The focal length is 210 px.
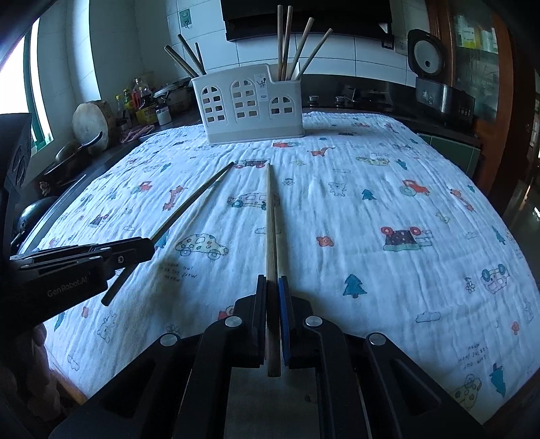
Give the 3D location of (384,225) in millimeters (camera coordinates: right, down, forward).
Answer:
(101, -4, 163)

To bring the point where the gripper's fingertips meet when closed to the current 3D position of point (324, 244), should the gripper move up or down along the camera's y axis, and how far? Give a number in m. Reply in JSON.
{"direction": "up", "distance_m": 0.025}

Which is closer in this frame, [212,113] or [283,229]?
[283,229]

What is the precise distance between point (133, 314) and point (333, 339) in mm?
142

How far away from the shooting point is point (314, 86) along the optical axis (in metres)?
0.929

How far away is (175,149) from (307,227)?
0.379 m

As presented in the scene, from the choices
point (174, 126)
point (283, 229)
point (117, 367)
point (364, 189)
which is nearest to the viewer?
point (117, 367)

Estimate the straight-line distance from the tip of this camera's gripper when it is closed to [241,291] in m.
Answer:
0.021

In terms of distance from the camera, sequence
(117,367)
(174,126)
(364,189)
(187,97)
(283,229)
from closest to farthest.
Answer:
(117,367) < (283,229) < (364,189) < (174,126) < (187,97)

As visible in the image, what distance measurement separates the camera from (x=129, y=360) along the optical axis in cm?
9.7

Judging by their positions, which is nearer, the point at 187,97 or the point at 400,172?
the point at 400,172

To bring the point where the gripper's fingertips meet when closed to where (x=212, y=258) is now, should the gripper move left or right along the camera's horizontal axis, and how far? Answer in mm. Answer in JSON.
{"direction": "left", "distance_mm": 46}

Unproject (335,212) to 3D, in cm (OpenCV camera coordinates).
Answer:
(6.0, -1.6, 18.3)

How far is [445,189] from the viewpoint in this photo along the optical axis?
0.643 feet

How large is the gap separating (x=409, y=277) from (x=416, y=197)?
0.377 ft

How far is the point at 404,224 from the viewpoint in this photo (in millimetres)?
161

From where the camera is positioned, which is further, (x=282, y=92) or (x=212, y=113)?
(x=212, y=113)

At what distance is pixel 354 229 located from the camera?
16.4cm

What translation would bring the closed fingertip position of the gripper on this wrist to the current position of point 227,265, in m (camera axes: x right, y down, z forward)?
(-0.032, -0.010, 0.023)

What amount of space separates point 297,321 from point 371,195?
6.52 inches

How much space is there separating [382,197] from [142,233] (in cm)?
25.8

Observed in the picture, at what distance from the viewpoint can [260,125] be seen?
13.28 inches

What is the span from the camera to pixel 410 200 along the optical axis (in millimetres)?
185

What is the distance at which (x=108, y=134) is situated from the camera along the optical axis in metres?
0.661

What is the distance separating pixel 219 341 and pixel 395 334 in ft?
0.331

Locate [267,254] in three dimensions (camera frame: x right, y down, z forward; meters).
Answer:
(-0.001, 0.017, 0.146)

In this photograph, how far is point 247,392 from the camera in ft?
0.282
